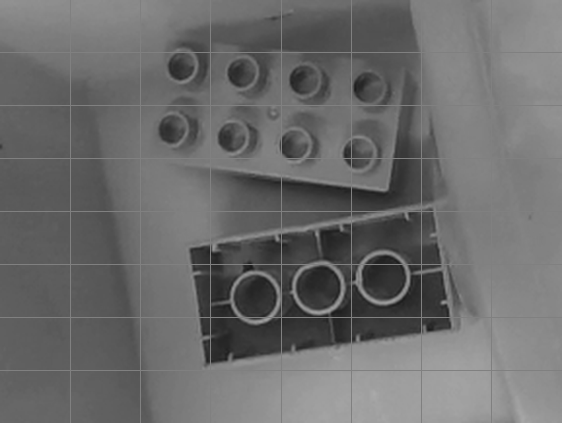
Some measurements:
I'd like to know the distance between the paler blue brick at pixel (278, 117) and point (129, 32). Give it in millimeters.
about 44 mm
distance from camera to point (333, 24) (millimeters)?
about 212 mm
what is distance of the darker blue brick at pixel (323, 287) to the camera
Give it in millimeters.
about 184 mm
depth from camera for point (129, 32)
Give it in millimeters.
about 202 mm
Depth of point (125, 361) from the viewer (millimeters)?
about 214 mm
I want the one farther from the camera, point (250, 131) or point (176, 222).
point (176, 222)
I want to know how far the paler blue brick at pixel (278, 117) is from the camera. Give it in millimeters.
about 194 mm
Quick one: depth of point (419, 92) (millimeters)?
about 205 mm
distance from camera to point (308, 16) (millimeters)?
about 210 mm
